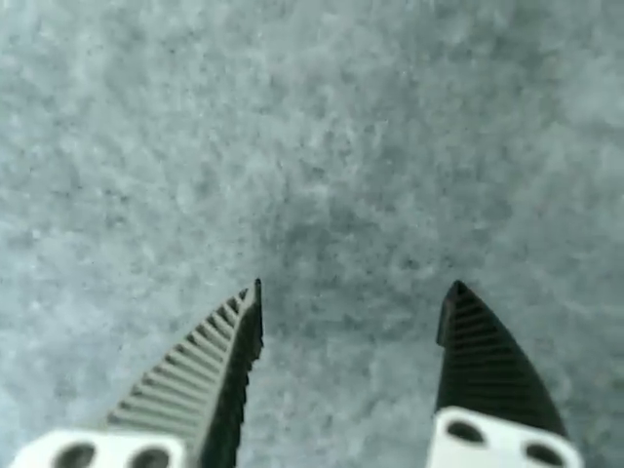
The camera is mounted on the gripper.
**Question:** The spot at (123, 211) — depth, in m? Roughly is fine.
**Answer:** 0.12 meters.

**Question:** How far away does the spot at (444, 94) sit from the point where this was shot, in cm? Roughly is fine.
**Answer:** 11 centimeters.

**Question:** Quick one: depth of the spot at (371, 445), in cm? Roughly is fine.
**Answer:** 13 centimeters.

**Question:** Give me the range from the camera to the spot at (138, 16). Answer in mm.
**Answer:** 116 millimeters.

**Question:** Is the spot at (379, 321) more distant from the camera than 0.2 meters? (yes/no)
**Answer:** No.

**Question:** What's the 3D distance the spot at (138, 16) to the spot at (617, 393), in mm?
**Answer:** 164 millimeters.

